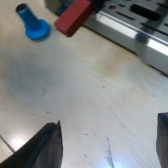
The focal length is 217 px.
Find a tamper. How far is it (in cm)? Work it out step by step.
Pixel: (34, 23)
Edge pixels: (15, 11), (46, 38)
Size in pixels = sqrt((46 - 15)^2 + (38 - 11)^2) = 41 px
Actual size ≈ 7.5 cm
Distance = focal length * actual size / size in pixels = 217 * 7.5 / 41 = 39.7 cm
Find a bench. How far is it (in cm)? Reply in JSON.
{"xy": [92, 89], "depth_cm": 37.8}
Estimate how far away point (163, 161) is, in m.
0.113
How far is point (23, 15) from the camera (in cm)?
39.7
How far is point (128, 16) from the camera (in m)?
0.361
